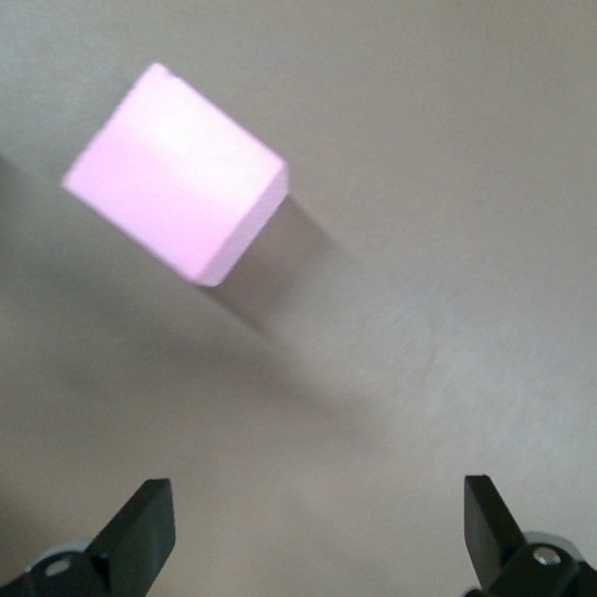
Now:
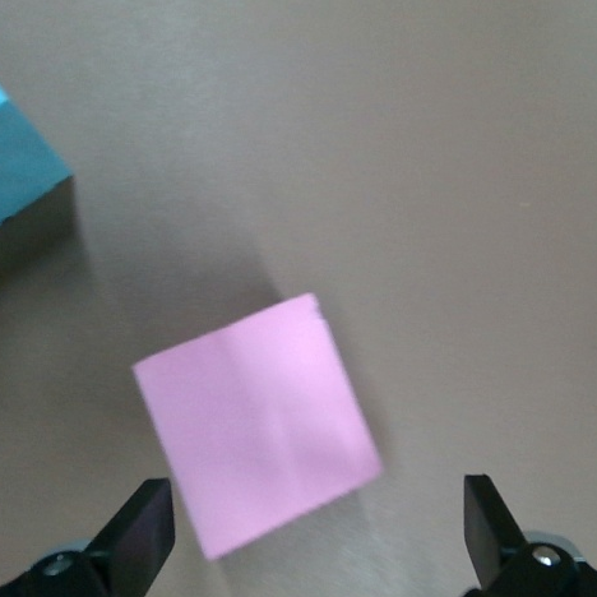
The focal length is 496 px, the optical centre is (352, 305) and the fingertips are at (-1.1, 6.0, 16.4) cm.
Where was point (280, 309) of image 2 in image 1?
[141, 88]
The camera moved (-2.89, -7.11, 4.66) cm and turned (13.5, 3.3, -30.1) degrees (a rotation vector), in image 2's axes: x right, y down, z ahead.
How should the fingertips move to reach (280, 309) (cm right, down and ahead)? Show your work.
In image 1: (141, 88)
Lens distortion: small
Without the rotation = (141, 88) rotated by (-13.5, -3.3, 30.1) degrees = (229, 133)
Shift in y = 133 - 309 = -176 px
Pixels from centre = 133 - 305 = -172 px
Depth = (focal length * move down - pixels from centre * move ahead) / shift = (496 * (-7.11) - (-172) * 4.66) / (-176) = (-3526.56 - (-801.52)) / (-176) = -2725.04 / (-176) = 15.5 cm
Right of the camera = (x - centre x) * depth / focal length = (280 - 352) * 15.5 / 496 = -2.2 cm
Down from the camera = (y - centre y) * depth / focal length = (309 - 305) * 15.5 / 496 = 0.1 cm
From the fingertips = (right, down, depth) - fingertips = (-2.2, 0.1, 15.5) - (-1.1, 6.0, 16.4) = (-1.1, -5.9, -0.9) cm
Between the fingers? no
